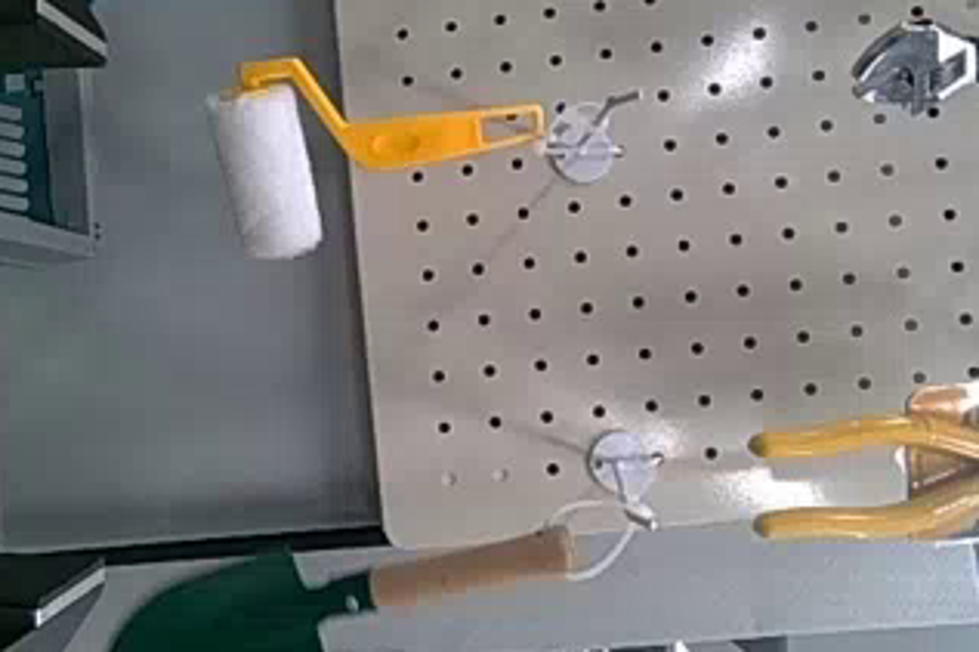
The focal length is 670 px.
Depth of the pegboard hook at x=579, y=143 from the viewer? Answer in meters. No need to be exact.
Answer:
approximately 0.37 m
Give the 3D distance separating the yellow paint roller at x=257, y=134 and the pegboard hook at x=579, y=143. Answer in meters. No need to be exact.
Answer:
approximately 0.18 m
